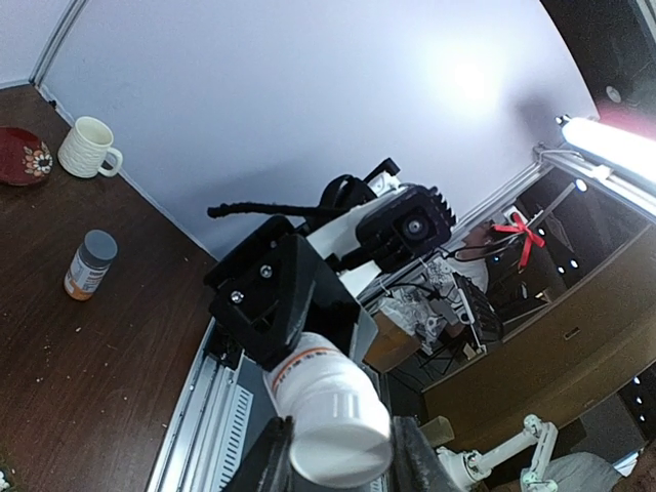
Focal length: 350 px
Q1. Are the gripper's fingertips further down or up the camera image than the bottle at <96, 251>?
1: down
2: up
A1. 1

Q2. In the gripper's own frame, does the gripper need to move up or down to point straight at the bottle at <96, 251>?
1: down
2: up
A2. 1

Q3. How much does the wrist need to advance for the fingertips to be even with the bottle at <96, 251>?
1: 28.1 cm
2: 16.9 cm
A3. 1

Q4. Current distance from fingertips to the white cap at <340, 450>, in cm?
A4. 1.5 cm

